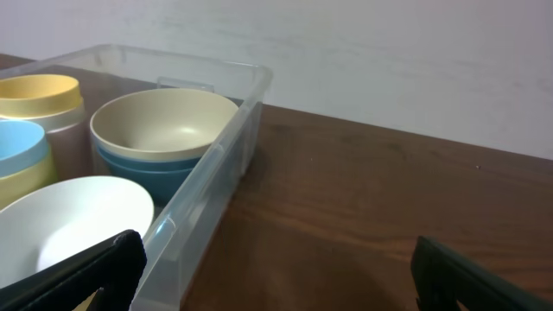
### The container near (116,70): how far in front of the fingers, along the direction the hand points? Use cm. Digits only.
36.4

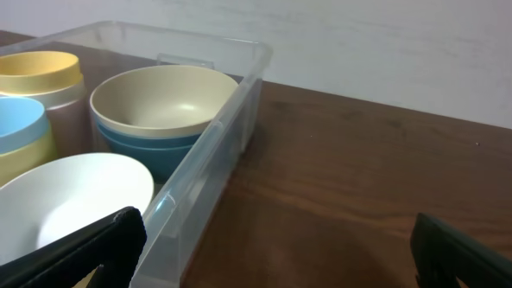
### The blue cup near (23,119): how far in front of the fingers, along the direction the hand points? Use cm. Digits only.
16.2

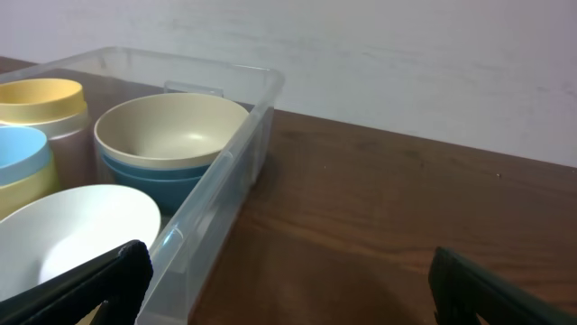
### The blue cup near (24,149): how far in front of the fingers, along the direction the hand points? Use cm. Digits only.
16.2

